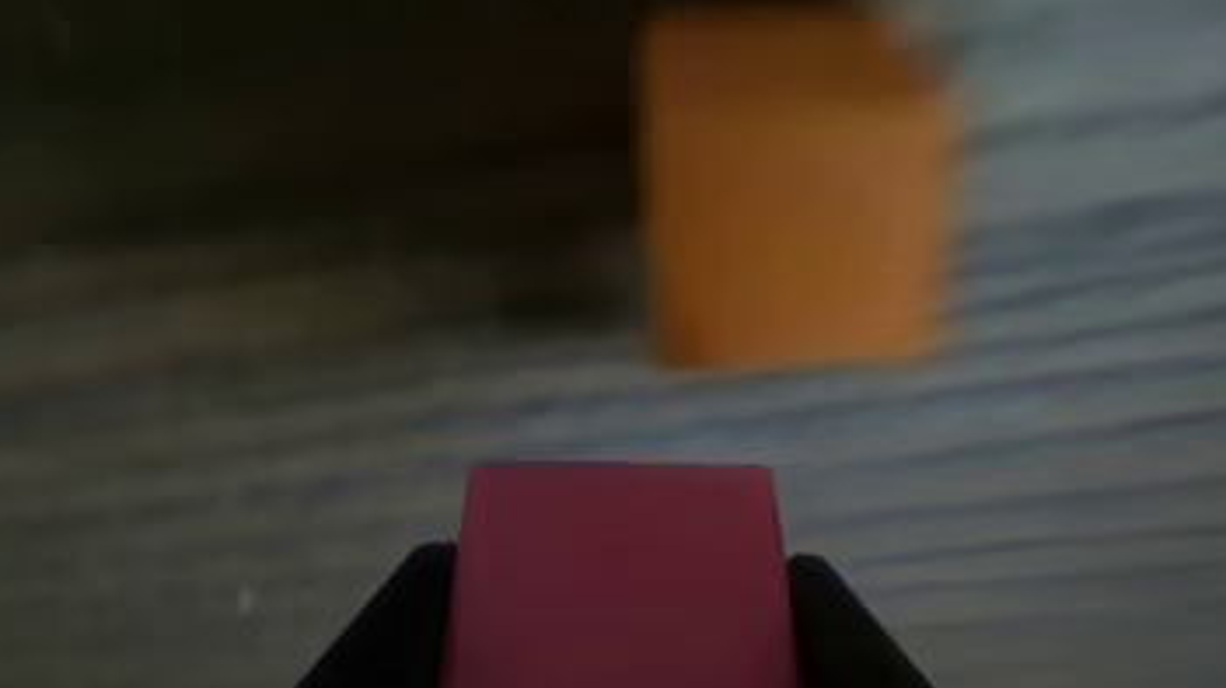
**Question:** Planning a pinch grasp on the orange cube near x=794, y=186: how wide is it? I need it in cm. Reply in plain English.
**Answer:** About 2.7 cm.

**Question:** How much is the distance from the orange cube near x=794, y=186 to the pink cube near x=613, y=616? I need it in cm. Reply in plain English.
**Answer:** Straight line: 3.8 cm.

**Question:** The orange cube near x=794, y=186 is how far from the camera? I need it in cm. Reply in plain English.
**Answer:** It's 9.6 cm away.

